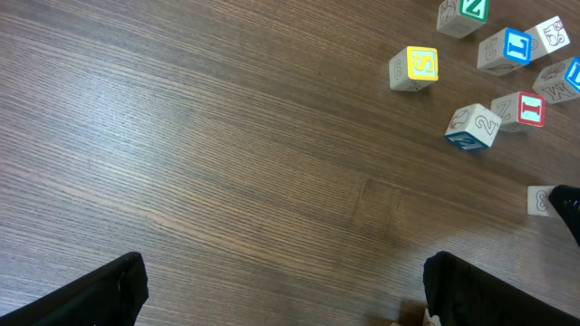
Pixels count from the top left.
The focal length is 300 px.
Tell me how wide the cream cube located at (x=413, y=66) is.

Best guess: 4.1 centimeters.

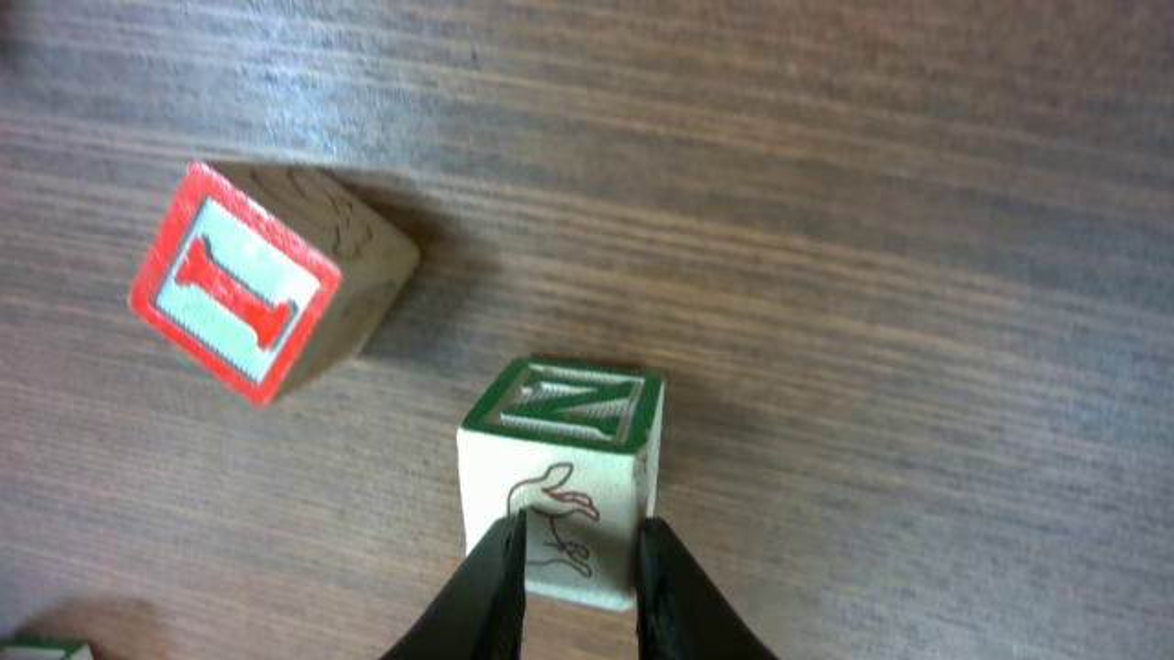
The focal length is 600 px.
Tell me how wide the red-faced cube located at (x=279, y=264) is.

Best guess: 4.0 centimeters.

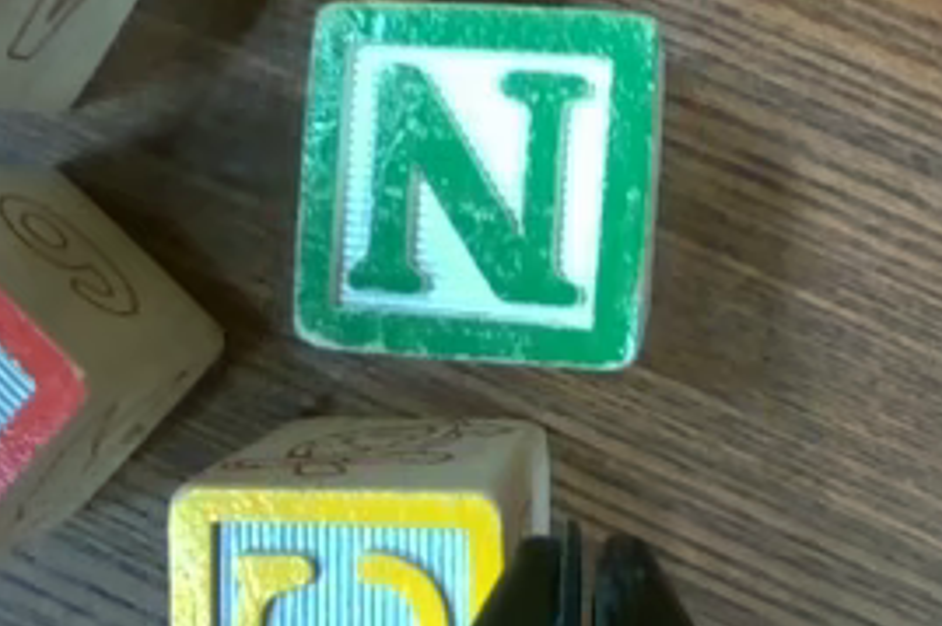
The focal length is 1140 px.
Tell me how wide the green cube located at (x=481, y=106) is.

Best guess: 2.9 centimeters.

